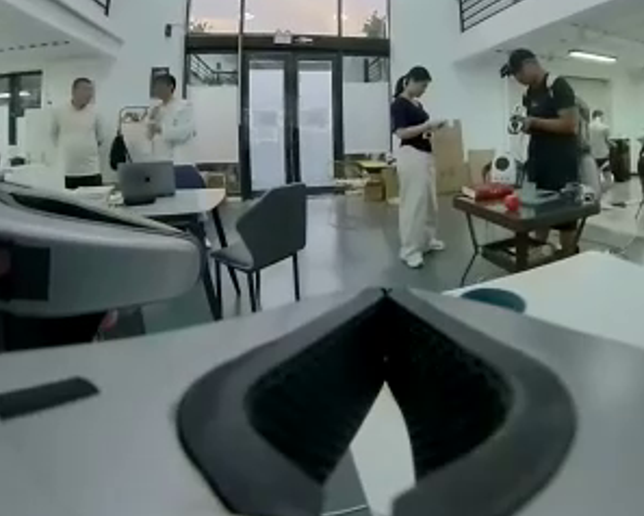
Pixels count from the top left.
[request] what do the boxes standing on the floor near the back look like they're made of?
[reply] brown cardboard
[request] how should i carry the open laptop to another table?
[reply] close the lid, then hold the base with both hands
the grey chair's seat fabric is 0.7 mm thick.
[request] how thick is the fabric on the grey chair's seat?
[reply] the fabric on the grey chair's seat is 0.7 mm thick.
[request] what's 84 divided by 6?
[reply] 14
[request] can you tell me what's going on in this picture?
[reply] a few people are standing around tables in a bright, white-walled room with glass doors at the back, with dark gripper parts close to the camera.
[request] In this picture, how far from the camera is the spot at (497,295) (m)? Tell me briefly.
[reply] The camera is 0.36 m from the spot at (497,295).
